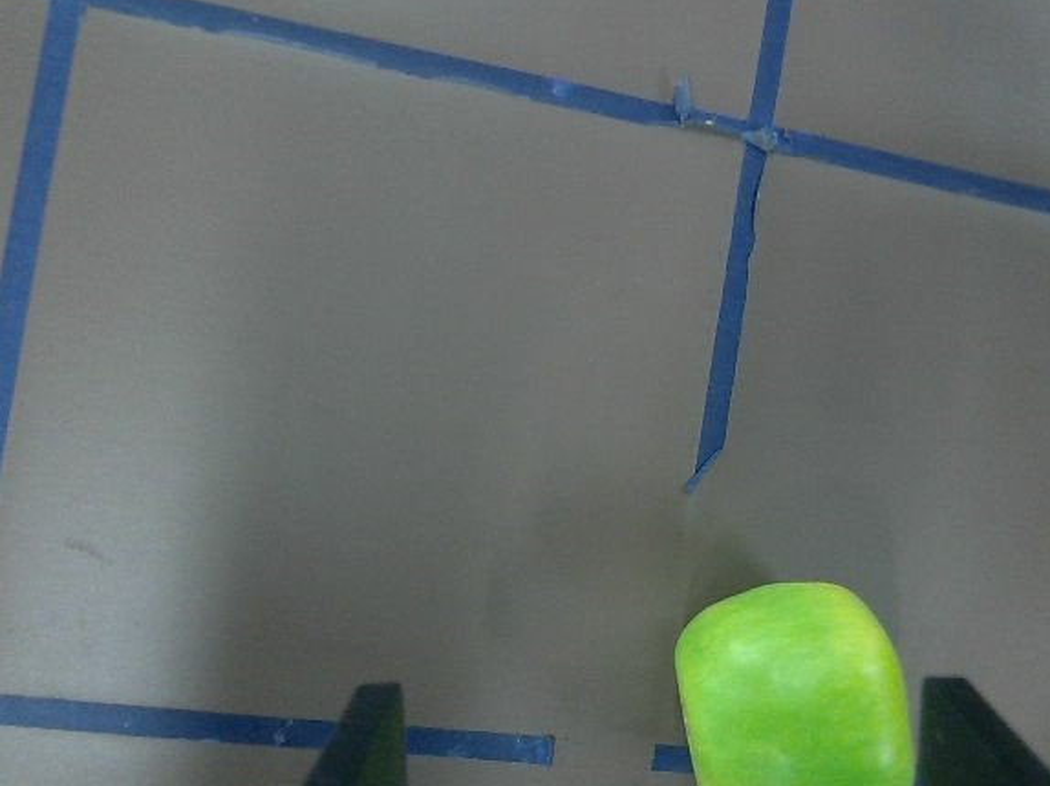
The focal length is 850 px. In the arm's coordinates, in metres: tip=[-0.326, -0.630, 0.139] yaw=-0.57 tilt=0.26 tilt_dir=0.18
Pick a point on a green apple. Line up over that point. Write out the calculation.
Green apple: pixel (787, 666)
Going straight down, the gripper lands at: (548, 581)
Gap right in the picture ≈ 0.067 m
Gap up in the picture ≈ -0.021 m
Picture right, in the arm's axes = (cos(yaw), sin(yaw)) = (cos(-0.57), sin(-0.57)) = (0.842, -0.540)
Picture up, in the arm's axes = (-sin(yaw), cos(yaw)) = (0.540, 0.842)
Move = gap right × picture right + gap up × picture up = 0.067 × (0.842, -0.540) + (-0.021) × (0.540, 0.842) = (0.045, -0.054) m
Target = tip + move = (-0.326, -0.630) + (0.045, -0.054) = (-0.281, -0.684) m
Distance to move = √(0.045² + (-0.054)²) = 0.070 m
Lined up already (within 0.02 m)? 0.070 ≥ 0.02, so no
